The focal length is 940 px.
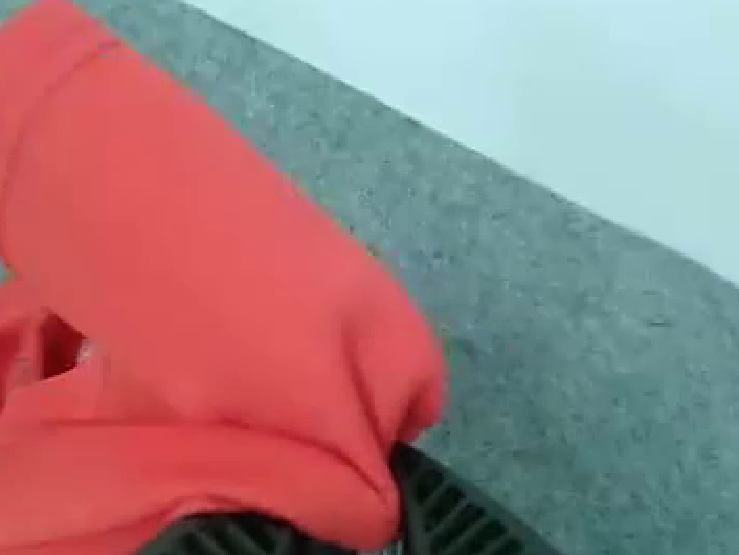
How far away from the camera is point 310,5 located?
0.411 m

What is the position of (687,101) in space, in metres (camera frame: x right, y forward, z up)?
(0.128, 0.375, 0.071)

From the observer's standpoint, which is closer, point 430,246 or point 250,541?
point 250,541

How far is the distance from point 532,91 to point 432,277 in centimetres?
9.0

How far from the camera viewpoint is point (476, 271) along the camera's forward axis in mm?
401

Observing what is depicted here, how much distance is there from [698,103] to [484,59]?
0.292ft

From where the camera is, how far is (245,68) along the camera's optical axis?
1.390 feet

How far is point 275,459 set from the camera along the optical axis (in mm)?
121

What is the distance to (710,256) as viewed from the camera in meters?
0.425

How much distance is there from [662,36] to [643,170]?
0.217 feet

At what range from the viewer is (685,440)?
0.384 metres

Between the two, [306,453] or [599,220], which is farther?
[599,220]

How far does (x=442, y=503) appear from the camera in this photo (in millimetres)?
118

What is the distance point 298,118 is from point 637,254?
0.538ft

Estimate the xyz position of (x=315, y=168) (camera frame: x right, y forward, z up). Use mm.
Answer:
(-23, 408, 47)

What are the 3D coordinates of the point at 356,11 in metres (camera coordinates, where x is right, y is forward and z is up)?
(-0.005, 0.404, 0.112)

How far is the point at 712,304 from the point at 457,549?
34.6cm

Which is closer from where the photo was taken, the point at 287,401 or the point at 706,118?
the point at 287,401

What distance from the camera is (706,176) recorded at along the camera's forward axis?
1.303 feet

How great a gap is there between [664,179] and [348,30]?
0.497 ft

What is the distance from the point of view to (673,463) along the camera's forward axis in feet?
1.241
